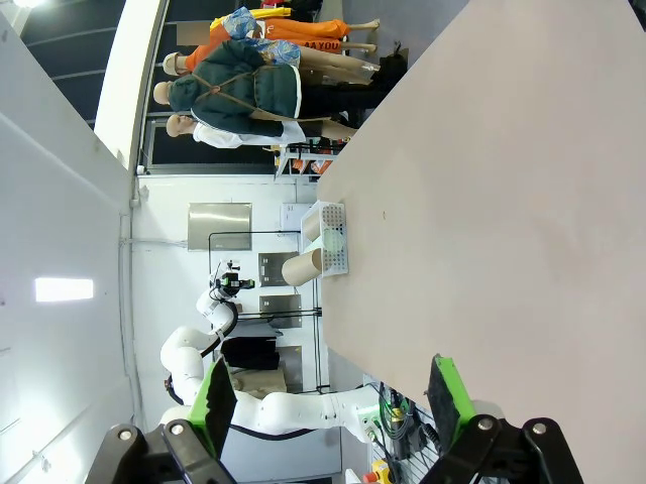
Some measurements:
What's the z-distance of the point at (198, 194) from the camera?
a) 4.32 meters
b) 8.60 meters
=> a
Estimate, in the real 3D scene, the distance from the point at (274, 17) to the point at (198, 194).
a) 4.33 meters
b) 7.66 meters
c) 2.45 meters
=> c
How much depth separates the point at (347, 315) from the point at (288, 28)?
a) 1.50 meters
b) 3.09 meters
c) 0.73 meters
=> a
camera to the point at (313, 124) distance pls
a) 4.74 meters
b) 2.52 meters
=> b
